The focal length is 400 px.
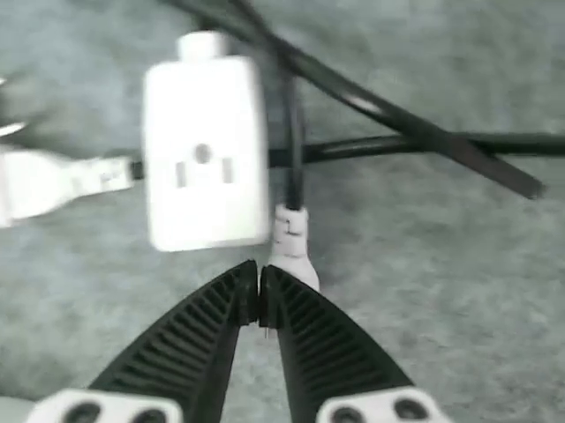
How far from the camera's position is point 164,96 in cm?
10.3

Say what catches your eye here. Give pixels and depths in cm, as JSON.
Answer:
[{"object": "white boxy plastic outlet block", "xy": [207, 145], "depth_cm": 10.3}, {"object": "white two-prong plug", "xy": [290, 243], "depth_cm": 12.7}]

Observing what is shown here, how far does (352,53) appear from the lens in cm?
11.8

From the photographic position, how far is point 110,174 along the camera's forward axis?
0.120 metres

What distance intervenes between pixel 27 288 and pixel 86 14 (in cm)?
9.3

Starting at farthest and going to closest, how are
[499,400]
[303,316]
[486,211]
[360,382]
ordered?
1. [499,400]
2. [486,211]
3. [303,316]
4. [360,382]

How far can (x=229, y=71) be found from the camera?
10.2 cm

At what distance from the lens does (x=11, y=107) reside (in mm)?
122

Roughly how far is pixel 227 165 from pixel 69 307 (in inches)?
3.34

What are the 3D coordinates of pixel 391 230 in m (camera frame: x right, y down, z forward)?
(0.033, 0.006, 0.133)

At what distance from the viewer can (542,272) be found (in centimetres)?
13.7

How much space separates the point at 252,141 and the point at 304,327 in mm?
49

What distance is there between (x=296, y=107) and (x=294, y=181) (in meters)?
0.023

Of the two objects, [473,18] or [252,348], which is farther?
[252,348]

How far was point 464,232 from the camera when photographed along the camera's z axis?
0.435 feet

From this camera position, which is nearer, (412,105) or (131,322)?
(412,105)

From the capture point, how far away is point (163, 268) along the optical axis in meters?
0.136

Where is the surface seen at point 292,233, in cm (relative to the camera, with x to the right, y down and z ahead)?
(0.0, 0.7, 12.7)
